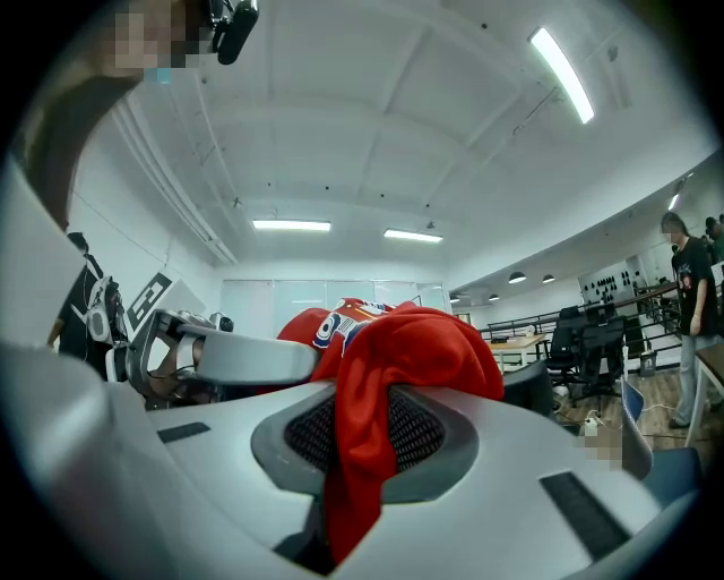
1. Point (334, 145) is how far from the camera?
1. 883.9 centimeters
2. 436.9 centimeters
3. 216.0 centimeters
3
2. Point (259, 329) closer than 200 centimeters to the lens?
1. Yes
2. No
2
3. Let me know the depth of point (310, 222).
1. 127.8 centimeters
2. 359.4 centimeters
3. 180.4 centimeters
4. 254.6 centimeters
4
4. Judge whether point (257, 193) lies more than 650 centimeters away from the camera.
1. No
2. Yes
1
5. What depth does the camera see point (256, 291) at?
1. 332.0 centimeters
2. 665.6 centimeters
1
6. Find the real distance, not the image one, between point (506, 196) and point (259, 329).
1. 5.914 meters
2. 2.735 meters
1
